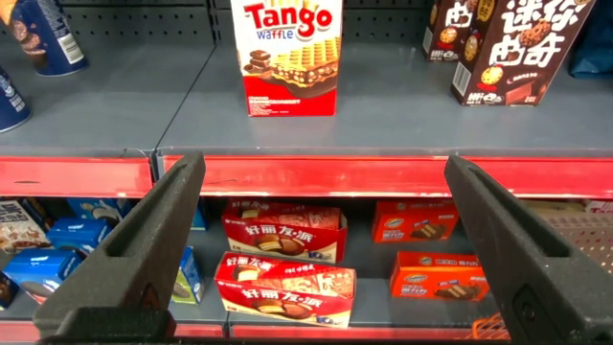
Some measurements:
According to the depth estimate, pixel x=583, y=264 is 2.9 in from the camera.
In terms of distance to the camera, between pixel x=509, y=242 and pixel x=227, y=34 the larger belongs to pixel x=227, y=34.
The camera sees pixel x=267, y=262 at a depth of 21.3 in.
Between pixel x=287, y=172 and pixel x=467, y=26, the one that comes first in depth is pixel x=287, y=172.
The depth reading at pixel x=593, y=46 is 15.9 in.
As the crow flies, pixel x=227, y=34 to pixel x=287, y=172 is 12.5 in.
